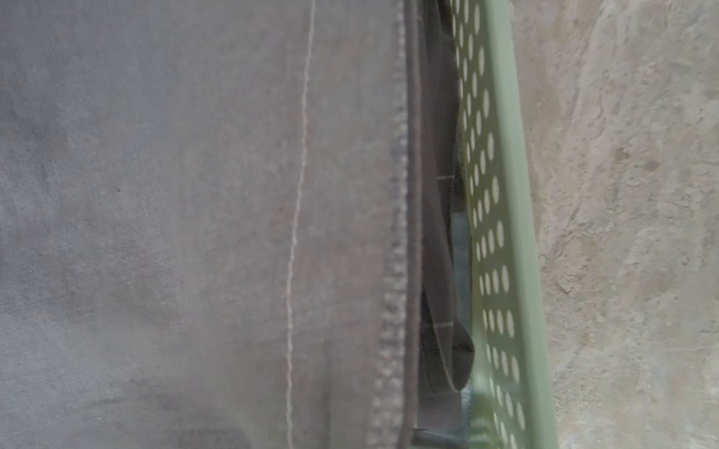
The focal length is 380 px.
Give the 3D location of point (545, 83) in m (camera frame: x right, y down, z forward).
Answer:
(0.095, -0.066, 0.218)

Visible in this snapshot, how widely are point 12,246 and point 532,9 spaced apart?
260 mm

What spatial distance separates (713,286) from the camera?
18.9 cm

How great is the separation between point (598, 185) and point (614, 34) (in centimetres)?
7.1

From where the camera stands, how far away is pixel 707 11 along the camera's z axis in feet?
0.69

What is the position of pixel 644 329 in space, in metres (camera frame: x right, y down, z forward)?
(0.134, 0.048, 0.191)

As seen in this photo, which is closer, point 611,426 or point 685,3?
point 611,426

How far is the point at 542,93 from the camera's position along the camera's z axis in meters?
0.22

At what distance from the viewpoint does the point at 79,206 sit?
0.12 metres

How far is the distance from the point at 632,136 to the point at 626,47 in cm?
4.2

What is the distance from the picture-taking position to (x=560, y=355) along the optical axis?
19.6 cm

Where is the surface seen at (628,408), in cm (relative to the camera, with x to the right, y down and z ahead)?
(12.7, 8.3, 18.7)

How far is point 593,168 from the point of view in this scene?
0.21m

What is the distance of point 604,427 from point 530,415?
0.09 meters

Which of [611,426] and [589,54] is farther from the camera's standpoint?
[589,54]

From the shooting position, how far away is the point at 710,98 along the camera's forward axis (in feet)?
0.66

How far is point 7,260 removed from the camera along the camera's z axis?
12.6 centimetres

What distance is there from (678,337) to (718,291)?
26 mm

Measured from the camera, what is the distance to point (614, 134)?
8.18 inches
